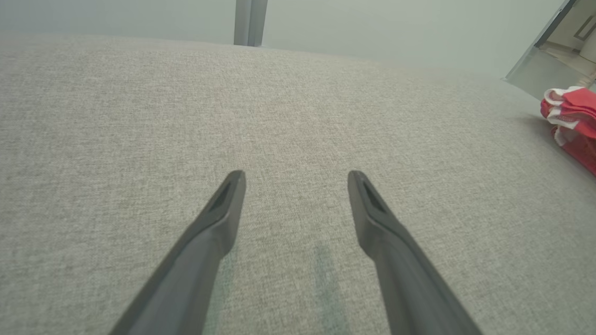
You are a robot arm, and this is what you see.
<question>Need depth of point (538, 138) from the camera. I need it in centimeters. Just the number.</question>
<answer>30.3</answer>
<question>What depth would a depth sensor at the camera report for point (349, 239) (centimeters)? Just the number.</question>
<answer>13.7</answer>
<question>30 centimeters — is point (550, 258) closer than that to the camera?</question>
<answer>yes</answer>
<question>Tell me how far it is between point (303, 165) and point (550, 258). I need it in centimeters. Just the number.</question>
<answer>17.7</answer>
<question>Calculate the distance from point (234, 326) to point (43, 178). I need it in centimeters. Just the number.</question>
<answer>11.5</answer>
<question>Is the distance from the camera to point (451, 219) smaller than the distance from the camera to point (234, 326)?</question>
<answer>no</answer>
